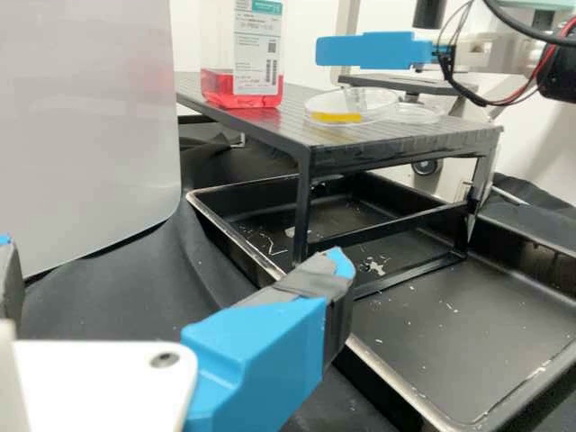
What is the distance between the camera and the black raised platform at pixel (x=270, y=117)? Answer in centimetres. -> 38.9cm
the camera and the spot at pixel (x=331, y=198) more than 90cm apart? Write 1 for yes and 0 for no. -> 0
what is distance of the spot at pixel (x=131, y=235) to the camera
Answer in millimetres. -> 459mm
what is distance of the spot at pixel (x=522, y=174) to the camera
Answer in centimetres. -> 74.2cm
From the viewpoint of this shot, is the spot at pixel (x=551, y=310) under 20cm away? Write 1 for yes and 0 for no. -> 0
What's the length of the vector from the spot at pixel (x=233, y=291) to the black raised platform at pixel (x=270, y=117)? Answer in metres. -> 0.169m
